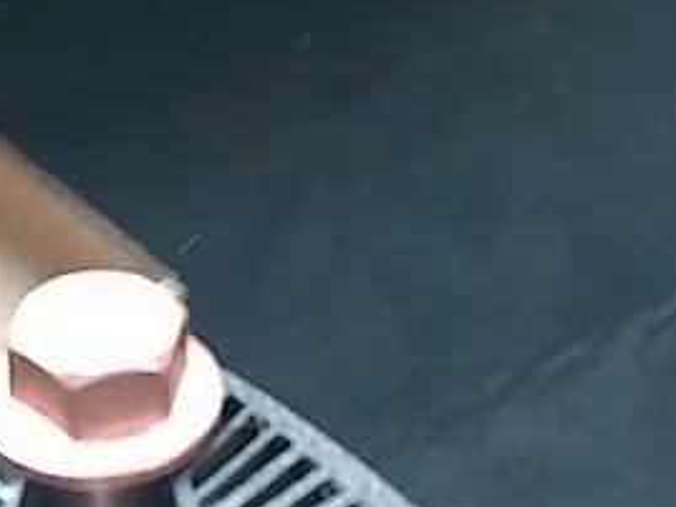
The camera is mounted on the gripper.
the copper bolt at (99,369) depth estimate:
0.103 metres
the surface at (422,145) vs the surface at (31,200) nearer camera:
the surface at (31,200)
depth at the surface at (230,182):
0.425 metres
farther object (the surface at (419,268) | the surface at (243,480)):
the surface at (419,268)
